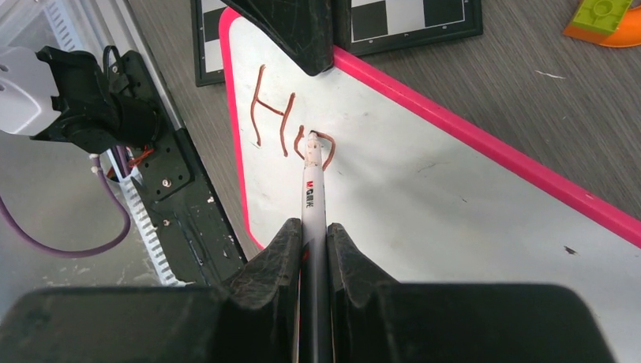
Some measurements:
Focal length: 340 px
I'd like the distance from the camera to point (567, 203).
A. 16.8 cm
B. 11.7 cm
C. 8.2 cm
B
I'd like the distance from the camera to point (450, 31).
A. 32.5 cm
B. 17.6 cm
A
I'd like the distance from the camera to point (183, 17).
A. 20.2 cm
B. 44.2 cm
B
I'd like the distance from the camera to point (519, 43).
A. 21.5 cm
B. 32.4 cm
B
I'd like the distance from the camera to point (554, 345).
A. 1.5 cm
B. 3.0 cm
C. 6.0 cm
B
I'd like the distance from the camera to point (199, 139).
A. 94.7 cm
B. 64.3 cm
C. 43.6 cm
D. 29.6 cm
C
